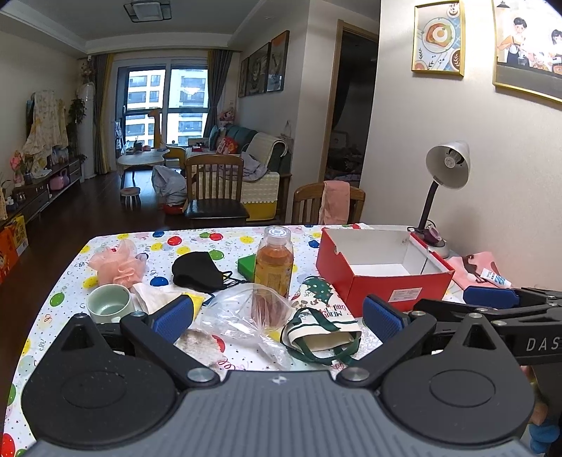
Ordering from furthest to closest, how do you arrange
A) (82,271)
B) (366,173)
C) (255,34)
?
(255,34)
(366,173)
(82,271)

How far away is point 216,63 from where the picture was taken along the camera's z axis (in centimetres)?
397.2

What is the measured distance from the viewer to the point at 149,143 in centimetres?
426.5

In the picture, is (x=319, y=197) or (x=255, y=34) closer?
(x=319, y=197)

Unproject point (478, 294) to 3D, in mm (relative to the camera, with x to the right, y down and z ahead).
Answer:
(184, 55, 185)

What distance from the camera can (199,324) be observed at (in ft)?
1.47

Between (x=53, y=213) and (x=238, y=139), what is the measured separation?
2609 millimetres

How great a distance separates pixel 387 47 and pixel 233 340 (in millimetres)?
1494

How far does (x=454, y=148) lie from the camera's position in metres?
0.55

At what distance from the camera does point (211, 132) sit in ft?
13.80

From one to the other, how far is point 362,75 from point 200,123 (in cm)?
302.4

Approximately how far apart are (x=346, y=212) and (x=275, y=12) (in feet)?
7.94

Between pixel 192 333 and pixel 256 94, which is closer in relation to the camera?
pixel 192 333

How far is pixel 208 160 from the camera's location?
189.6 cm

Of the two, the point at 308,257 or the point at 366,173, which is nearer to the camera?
the point at 308,257

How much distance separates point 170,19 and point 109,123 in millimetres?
2212

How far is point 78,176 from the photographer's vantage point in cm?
327.3

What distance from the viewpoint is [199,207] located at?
6.039ft

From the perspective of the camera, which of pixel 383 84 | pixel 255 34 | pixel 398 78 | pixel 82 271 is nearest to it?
pixel 82 271

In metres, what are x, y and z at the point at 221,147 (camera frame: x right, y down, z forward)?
(-0.792, -1.216, 3.527)

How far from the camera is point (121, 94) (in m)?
3.73

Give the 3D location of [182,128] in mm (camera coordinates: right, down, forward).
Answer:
(-1810, -1987, 4473)

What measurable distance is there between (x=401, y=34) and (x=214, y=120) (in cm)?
414.7
